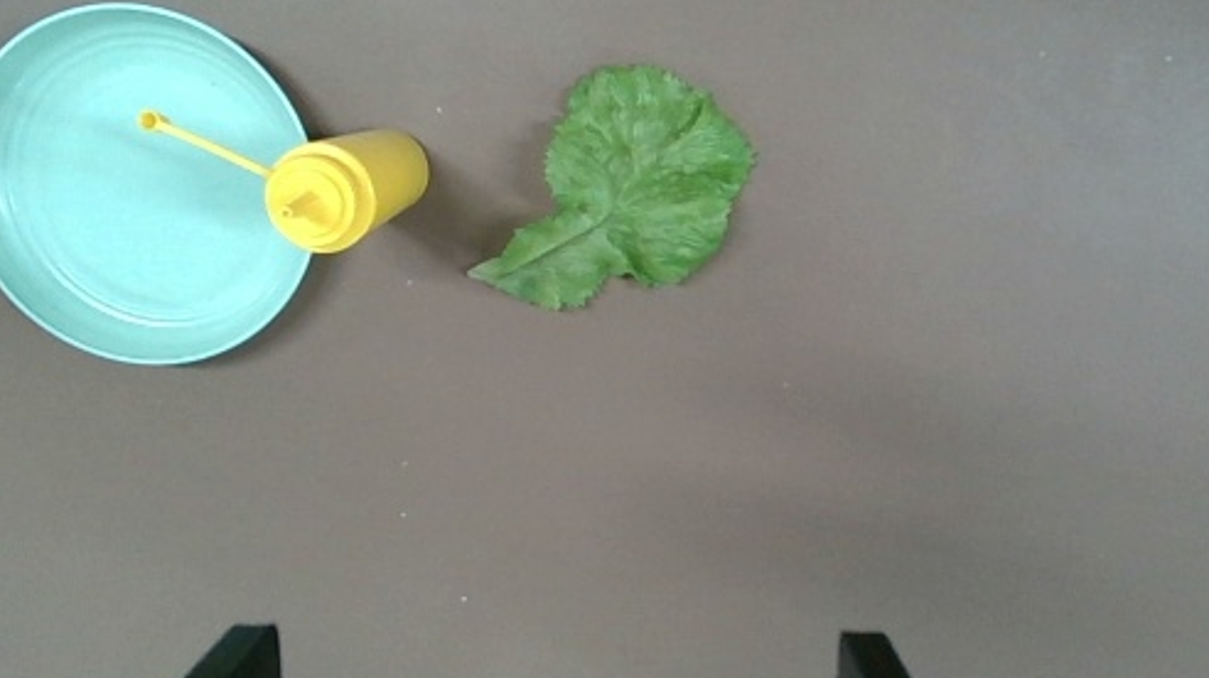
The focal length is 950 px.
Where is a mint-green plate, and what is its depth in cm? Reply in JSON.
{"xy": [119, 234], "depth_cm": 54.2}
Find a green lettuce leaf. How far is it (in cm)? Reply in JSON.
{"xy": [649, 165], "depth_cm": 53.7}
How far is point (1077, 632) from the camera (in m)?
0.61
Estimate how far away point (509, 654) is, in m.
0.61
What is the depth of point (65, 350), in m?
0.56
